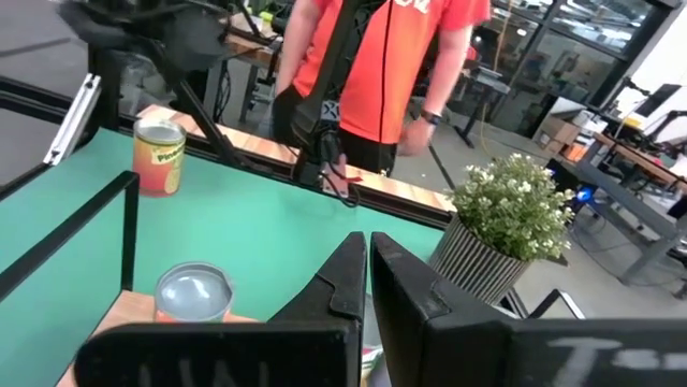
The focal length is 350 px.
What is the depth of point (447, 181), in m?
3.140
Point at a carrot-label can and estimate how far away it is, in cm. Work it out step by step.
Location: (158, 133)
Opposite edges: (157, 196), (160, 120)
Size in the image = sqrt((160 - 157)^2 + (196 - 120)^2) = 76 px
True size: about 11.0 cm
Depth = focal length * true size / size in the image = 350 * 11.0 / 76 = 50.7 cm
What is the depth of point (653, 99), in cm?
340.9
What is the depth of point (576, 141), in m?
3.744
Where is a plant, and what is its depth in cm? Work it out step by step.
Location: (513, 211)
Opposite edges: (492, 246), (544, 168)
Size in the image = sqrt((544 - 492)^2 + (246 - 168)^2) = 94 px
True size: about 13.5 cm
Depth = focal length * true size / size in the image = 350 * 13.5 / 94 = 50.3 cm
